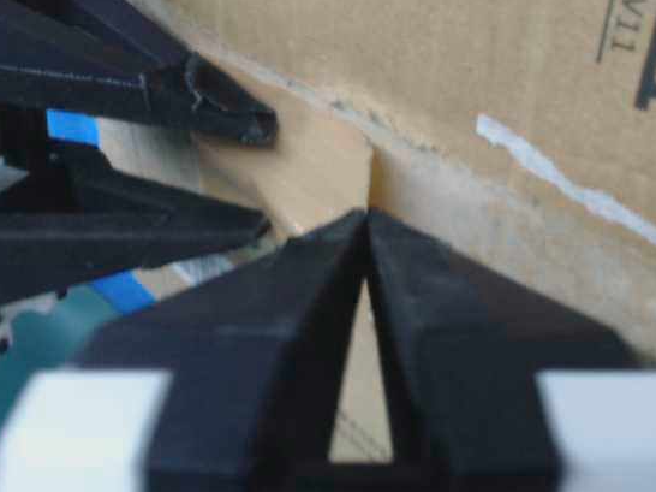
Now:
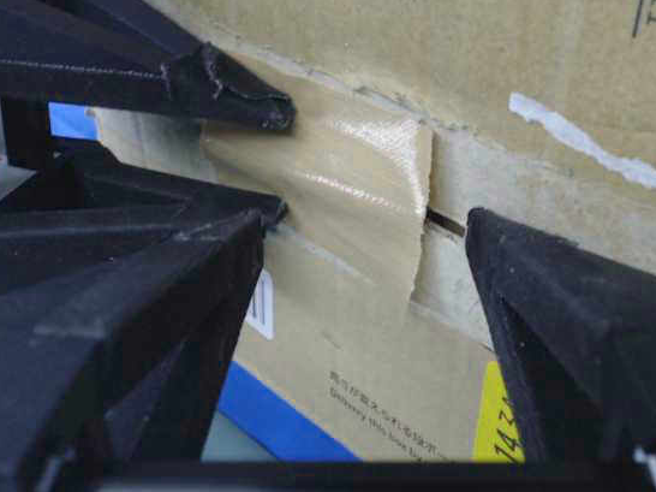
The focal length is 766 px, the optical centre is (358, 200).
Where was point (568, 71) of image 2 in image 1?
[534, 95]
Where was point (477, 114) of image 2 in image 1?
[446, 135]
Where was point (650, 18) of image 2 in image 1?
[614, 43]
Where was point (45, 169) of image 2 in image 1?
[35, 170]
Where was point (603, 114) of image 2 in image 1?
[567, 142]
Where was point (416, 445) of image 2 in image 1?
hidden
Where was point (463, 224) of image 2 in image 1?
hidden
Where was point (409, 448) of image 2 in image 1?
hidden
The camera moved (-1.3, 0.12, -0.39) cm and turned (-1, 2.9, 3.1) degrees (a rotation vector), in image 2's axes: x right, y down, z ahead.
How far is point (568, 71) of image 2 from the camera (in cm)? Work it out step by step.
Same point in image 1: (534, 95)
Lens distortion: small
With the camera's turn undone = (534, 95) rotated by (1, -2.9, -3.1) degrees = (488, 74)
Disparity in x = 488 − 568 = -80 px
Pixels from centre = 488 − 358 = 130 px
Depth = (focal length × move right − pixels from centre × move ahead) ÷ disparity = (766 × (-1.3) − 130 × (-0.39)) ÷ (-80) = (-995.8 − (-50.7)) ÷ (-80) = -945.1 ÷ (-80) = 11.8 cm
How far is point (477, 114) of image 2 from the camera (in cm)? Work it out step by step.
Same point in image 1: (446, 135)
Lens distortion: small
With the camera's turn undone = (446, 135) rotated by (1, -2.9, -3.1) degrees = (403, 118)
Disparity in x = 403 − 477 = -74 px
Pixels from centre = 403 − 358 = 45 px
Depth = (focal length × move right − pixels from centre × move ahead) ÷ disparity = (766 × (-1.3) − 45 × (-0.39)) ÷ (-74) = (-995.8 − (-17.55)) ÷ (-74) = -978.25 ÷ (-74) = 13.2 cm
